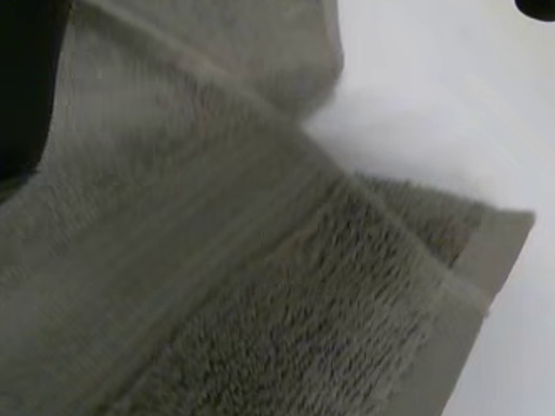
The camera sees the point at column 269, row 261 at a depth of 22.7 cm.
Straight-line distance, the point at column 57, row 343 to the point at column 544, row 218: 23.9 cm.
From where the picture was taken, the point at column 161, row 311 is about 20.1 cm away.
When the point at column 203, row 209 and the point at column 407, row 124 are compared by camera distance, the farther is the point at column 407, row 124.
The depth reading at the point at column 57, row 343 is 18.5 cm.
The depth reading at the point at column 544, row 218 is 32.3 cm.
